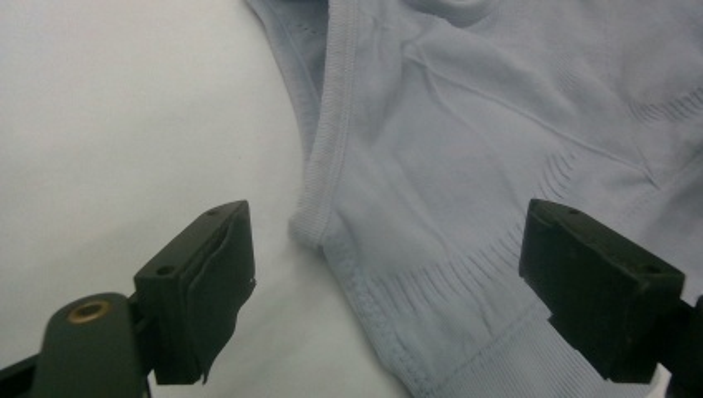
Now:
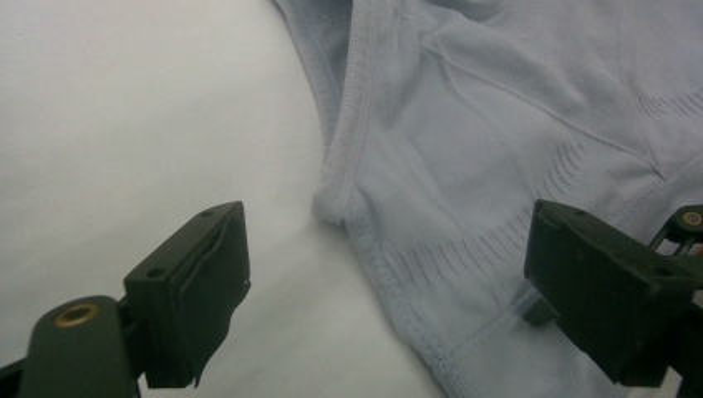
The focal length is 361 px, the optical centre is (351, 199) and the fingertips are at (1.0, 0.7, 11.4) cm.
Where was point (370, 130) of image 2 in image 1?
[350, 148]
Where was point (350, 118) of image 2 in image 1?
[328, 137]
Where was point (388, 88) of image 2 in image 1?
[369, 102]
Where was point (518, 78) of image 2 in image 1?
[505, 87]
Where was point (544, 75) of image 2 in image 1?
[532, 83]
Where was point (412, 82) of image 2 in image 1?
[394, 94]
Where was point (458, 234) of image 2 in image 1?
[444, 255]
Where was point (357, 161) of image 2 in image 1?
[335, 183]
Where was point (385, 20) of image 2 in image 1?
[364, 32]
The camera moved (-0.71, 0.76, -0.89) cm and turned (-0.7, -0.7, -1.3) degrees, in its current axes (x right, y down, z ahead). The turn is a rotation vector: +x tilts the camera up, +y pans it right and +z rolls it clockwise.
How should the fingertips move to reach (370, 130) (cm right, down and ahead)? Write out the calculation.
Same point in image 1: (350, 148)
Lens distortion: small
Without the rotation = (350, 148) rotated by (0.7, 0.7, 1.3) degrees = (356, 144)
Shift in x = 356 - 370 = -14 px
Pixels from centre = 356 - 351 = 5 px
Depth = (focal length * move right - pixels from centre * move ahead) / shift = (361 * (-0.71) - 5 * (-0.89)) / (-14) = (-256.31 - (-4.45)) / (-14) = -251.86 / (-14) = 18.0 cm
Right of the camera = (x - centre x) * depth / focal length = (370 - 351) * 18.0 / 361 = 0.9 cm
Down from the camera = (y - centre y) * depth / focal length = (130 - 199) * 18.0 / 361 = -3.4 cm
From the fingertips = (right, down, depth) - fingertips = (0.9, -3.4, 18.0) - (1.0, 0.7, 11.4) = (-0.1, -4.1, 6.6) cm
Between the fingers? no
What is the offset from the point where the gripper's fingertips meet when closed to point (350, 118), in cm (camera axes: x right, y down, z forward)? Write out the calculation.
Same point in image 1: (328, 137)
Lens distortion: small
Without the rotation = (328, 137) rotated by (0.7, 0.7, 1.3) degrees = (334, 132)
Shift in x = 334 - 350 = -16 px
Pixels from centre = 334 - 351 = -17 px
Depth = (focal length * move right - pixels from centre * move ahead) / shift = (361 * (-0.71) - (-17) * (-0.89)) / (-16) = (-256.31 - 15.13) / (-16) = -271.44 / (-16) = 17.0 cm
Right of the camera = (x - centre x) * depth / focal length = (350 - 351) * 17.0 / 361 = 0.0 cm
Down from the camera = (y - centre y) * depth / focal length = (118 - 199) * 17.0 / 361 = -3.8 cm
From the fingertips = (right, down, depth) - fingertips = (0.0, -3.8, 17.0) - (1.0, 0.7, 11.4) = (-1.0, -4.5, 5.6) cm
Between the fingers? no
